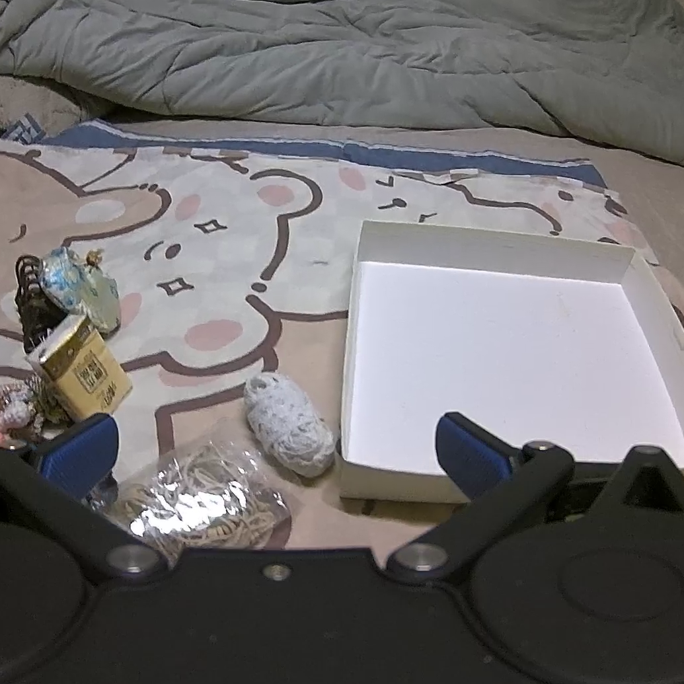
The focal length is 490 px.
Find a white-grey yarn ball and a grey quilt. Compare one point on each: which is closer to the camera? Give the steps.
White-grey yarn ball: pixel (287, 425), depth: about 31.5 cm
Grey quilt: pixel (165, 28), depth: about 77.7 cm
Depths: 31.5 < 77.7
Closer to the camera: white-grey yarn ball
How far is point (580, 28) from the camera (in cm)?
82.6
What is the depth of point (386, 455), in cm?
33.4
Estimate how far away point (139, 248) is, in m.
0.517
